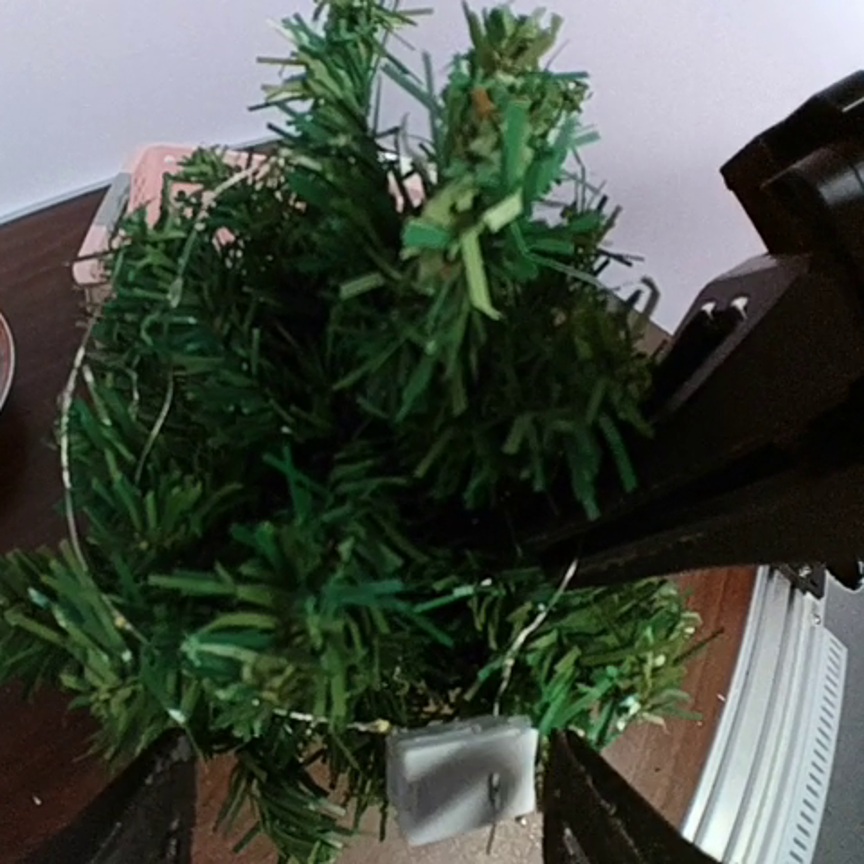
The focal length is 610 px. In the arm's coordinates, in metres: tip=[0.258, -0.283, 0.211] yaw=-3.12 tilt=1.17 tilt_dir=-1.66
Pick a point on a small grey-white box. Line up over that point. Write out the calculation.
Small grey-white box: at (465, 776)
Going straight down, the gripper lands at: (372, 764)
Gap right in the image ≈ 0.015 m
Gap up in the image ≈ -0.002 m
Image right, in the arm's axes = (cos(yaw), sin(yaw)) = (cos(-3.12), sin(-3.12)) = (-1.000, -0.022)
Image up, in the arm's axes = (-sin(yaw), cos(yaw)) = (0.022, -1.000)
Move = gap right · image right + gap up · image up = 0.015 · (-1.000, -0.022) + (-0.002) · (0.022, -1.000) = (-0.015, 0.002) m
Goal = tip + move = (0.258, -0.283) + (-0.015, 0.002) = (0.243, -0.281) m
Length of the move = √((-0.015)² + 0.002²) = 0.015 m
Lined up to begin with (within 0.02 m)? 0.015 < 0.02, so yes
